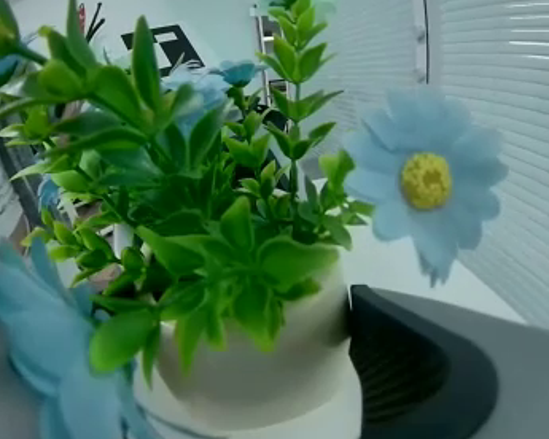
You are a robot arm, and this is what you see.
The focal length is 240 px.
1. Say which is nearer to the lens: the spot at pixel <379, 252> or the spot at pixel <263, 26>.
Going with the spot at pixel <379, 252>.
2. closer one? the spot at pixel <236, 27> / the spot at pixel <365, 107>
The spot at pixel <365, 107> sits closer.
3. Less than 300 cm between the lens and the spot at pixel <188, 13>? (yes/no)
yes
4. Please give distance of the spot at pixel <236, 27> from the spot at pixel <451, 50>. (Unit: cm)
They're about 224.0 cm apart.
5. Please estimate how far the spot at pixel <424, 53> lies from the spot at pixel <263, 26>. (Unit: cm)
Around 213.0 cm, point to point.
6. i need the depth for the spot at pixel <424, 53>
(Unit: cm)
About 42.9 cm from the camera.
